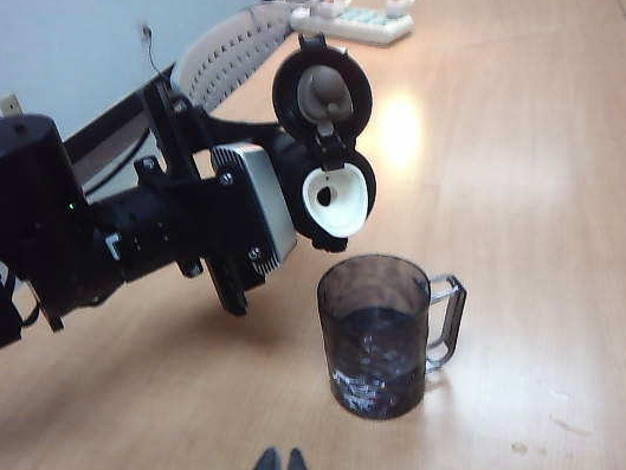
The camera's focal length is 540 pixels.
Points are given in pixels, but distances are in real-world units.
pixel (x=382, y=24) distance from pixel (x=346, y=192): 89 cm
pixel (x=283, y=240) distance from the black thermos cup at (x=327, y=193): 4 cm
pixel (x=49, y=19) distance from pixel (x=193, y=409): 251 cm
